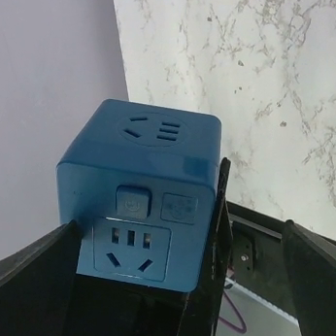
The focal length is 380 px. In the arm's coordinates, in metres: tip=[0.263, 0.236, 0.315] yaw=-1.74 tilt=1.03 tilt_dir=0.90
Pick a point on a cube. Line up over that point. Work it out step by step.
Cube: at (143, 199)
Spot straight below the gripper: (180, 229)
Error right in the image ≈ -0.002 m
Error up in the image ≈ 0.017 m
Image right, in the arm's axes = (cos(yaw), sin(yaw)) = (cos(-1.74), sin(-1.74)) = (-0.168, -0.986)
Image up, in the arm's axes = (-sin(yaw), cos(yaw)) = (0.986, -0.168)
Move = error right * image right + error up * image up = -0.002 * (-0.168, -0.986) + 0.017 * (0.986, -0.168) = (0.017, -0.001) m
New position = tip + move = (0.263, 0.236) + (0.017, -0.001) = (0.280, 0.235) m
Length of the move = sqrt(0.017^2 + (-0.001)^2) = 0.017 m
Lined up before moving (within 0.02 m)? 0.017 < 0.02, so yes
